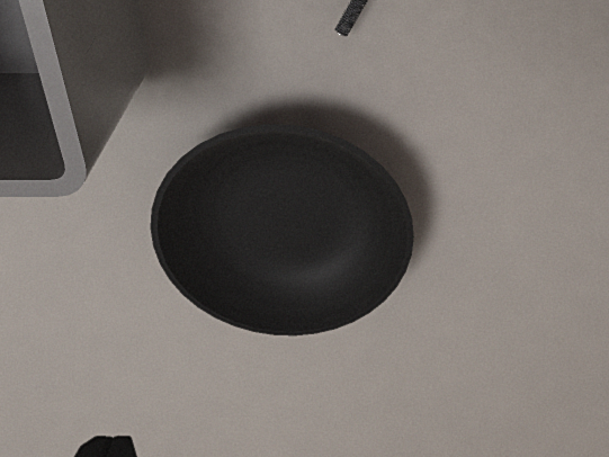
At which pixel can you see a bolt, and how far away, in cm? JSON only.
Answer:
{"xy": [358, 1], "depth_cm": 26.7}

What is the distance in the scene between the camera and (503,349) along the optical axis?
380mm

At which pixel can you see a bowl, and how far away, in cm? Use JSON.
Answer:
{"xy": [281, 230], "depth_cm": 33.6}

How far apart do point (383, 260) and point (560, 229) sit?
87mm

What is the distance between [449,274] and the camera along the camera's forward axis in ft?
1.152

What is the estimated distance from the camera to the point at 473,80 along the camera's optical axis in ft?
0.953

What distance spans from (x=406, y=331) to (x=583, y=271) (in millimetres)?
97

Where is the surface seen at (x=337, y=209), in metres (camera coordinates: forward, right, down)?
(0.327, 0.015, -0.009)

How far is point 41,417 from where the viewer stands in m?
0.429

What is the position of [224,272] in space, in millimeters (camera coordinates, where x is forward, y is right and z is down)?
(344, -38, 21)

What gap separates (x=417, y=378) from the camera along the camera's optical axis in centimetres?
39.7

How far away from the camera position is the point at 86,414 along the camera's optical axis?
0.427 meters

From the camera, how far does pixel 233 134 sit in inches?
11.16

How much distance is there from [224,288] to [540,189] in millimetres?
157

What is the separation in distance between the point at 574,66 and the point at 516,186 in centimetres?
6.0

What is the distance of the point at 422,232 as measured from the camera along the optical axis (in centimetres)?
33.7
